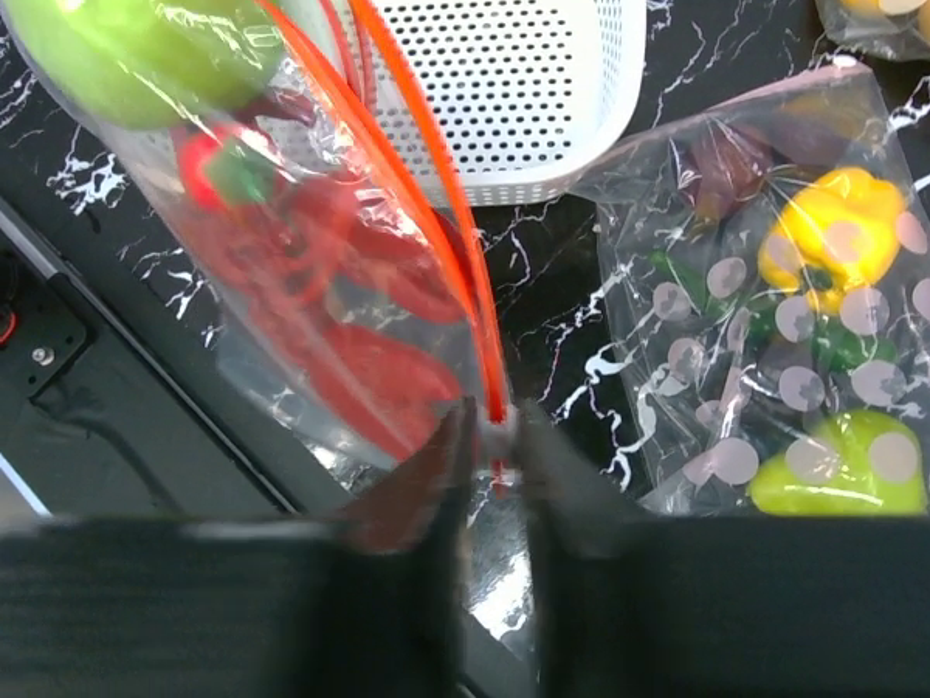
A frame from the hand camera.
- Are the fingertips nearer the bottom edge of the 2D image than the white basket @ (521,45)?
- Yes.
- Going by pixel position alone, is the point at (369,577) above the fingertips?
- No.
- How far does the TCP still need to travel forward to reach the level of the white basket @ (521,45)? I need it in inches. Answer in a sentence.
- For the fingertips to be even with the white basket @ (521,45), the arm must advance 15.6 inches.
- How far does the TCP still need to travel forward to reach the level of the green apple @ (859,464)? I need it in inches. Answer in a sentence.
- For the fingertips to be even with the green apple @ (859,464), the arm must advance 2.8 inches.
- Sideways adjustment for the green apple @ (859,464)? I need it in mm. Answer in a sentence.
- The lateral move that lines the hand up with the green apple @ (859,464) is 192 millimeters right.
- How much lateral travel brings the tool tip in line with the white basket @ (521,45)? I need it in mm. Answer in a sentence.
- The off-center distance of the white basket @ (521,45) from the gripper centerline is 19 millimeters right.
